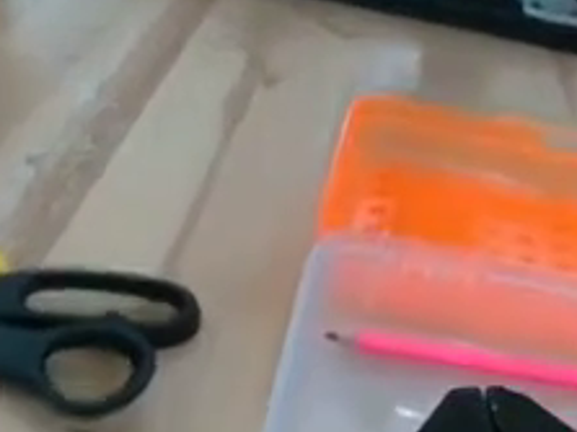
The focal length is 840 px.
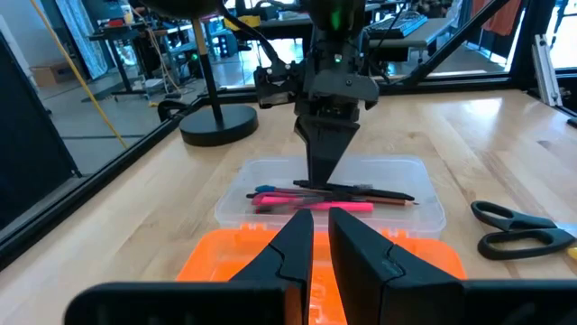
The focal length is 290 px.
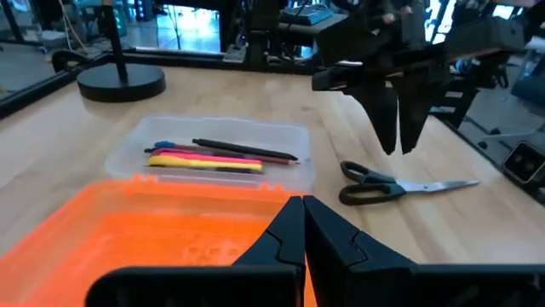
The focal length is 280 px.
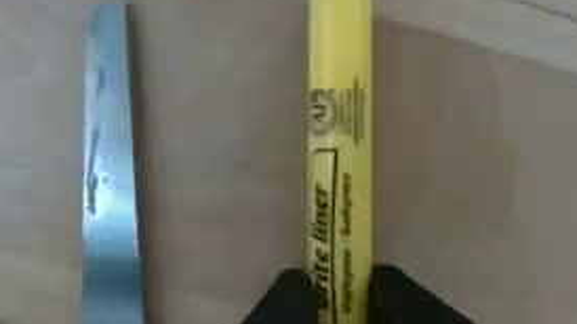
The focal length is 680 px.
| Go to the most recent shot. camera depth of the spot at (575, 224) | 90 mm |
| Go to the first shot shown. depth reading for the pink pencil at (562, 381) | 287 mm |
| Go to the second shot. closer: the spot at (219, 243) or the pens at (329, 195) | The spot at (219, 243) |
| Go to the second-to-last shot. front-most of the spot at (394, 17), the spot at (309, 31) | The spot at (394, 17) |
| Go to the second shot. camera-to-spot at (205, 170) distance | 462 mm |
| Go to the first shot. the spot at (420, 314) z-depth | 301 mm |
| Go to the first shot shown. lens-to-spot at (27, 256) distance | 323 mm |
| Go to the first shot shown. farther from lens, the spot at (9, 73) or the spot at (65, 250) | The spot at (9, 73) |
